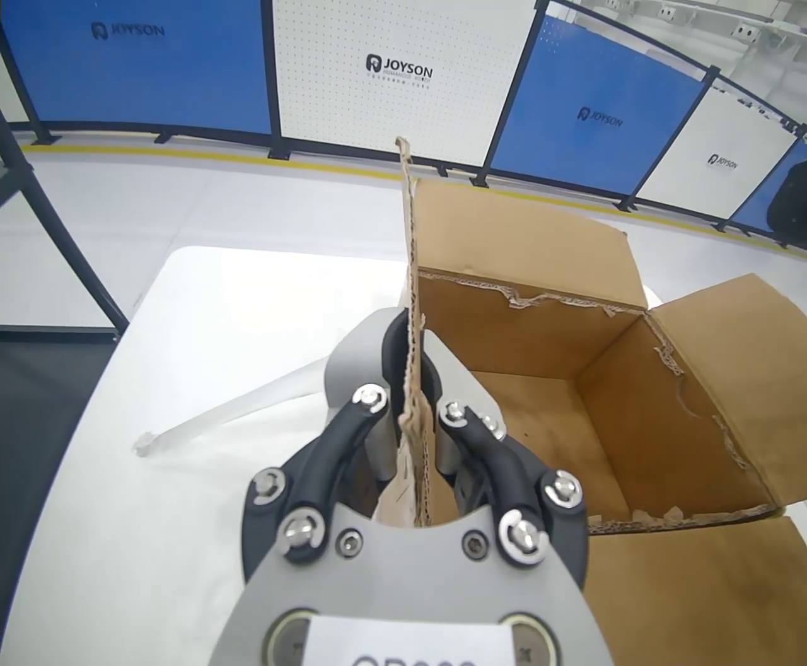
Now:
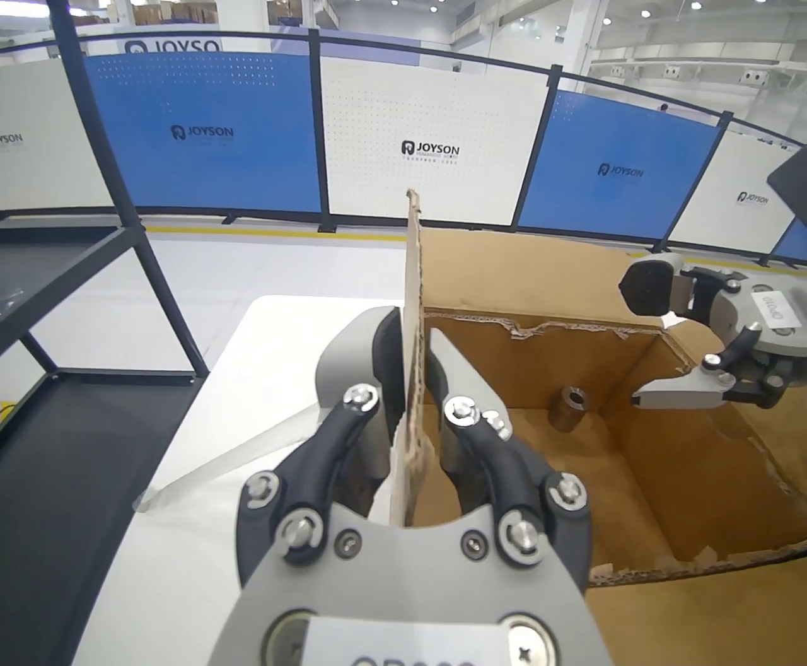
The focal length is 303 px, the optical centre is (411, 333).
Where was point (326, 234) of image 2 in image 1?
[278, 161]
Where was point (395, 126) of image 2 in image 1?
[359, 35]
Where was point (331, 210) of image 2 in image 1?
[284, 133]
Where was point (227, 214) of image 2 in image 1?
[160, 131]
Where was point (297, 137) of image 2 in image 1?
[241, 39]
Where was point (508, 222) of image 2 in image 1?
[480, 162]
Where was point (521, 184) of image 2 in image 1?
[498, 120]
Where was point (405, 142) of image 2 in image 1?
[370, 56]
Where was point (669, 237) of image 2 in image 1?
[637, 194]
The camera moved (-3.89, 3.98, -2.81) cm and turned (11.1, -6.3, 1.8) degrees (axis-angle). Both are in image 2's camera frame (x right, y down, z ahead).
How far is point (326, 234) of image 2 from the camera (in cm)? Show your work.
Same point in image 1: (278, 161)
Lens distortion: small
Corrected for the turn = (278, 161) rotated by (-11.1, 6.3, -1.8) degrees = (321, 240)
Parallax in y = 240 − 234 = 6 px, too small to triangulate
Depth by eye ≈ 228.1 cm
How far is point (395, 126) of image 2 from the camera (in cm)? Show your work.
Same point in image 1: (359, 35)
Lens distortion: too large to triangulate
Depth by eye ≈ 195.1 cm
